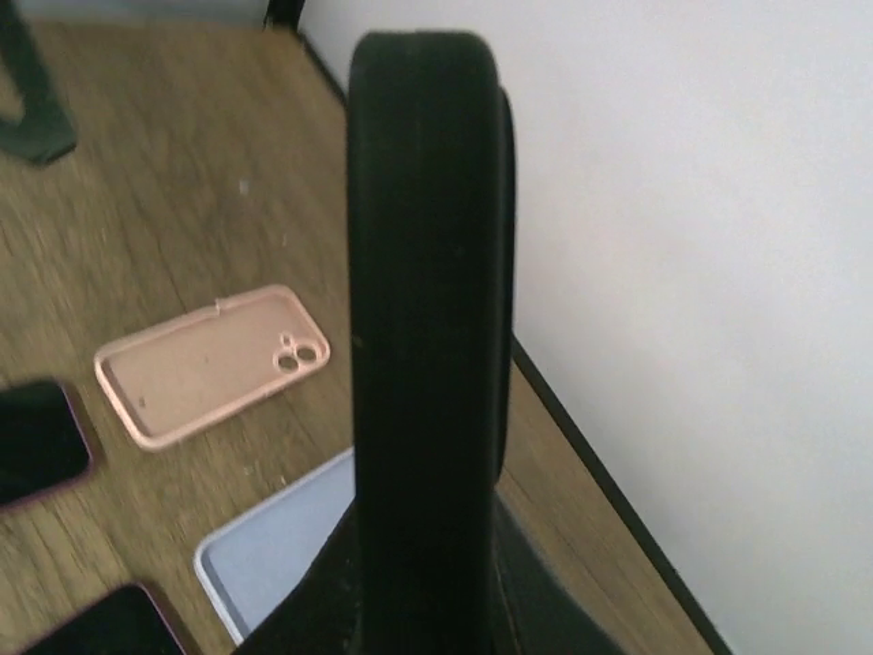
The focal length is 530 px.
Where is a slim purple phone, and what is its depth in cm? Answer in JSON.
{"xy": [44, 449], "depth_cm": 30.2}
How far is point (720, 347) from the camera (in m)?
0.428
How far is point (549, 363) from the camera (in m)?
0.559
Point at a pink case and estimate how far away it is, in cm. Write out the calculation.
Position in the image: (173, 378)
Edge pixels: (114, 406), (307, 314)
Size in pixels = sqrt((307 - 114)^2 + (406 - 314)^2) = 214 px
Actual size ≈ 15.6 cm
Depth = focal length * actual size / size in pixels = 530 * 15.6 / 214 = 38.6 cm
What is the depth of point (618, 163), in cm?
43.9
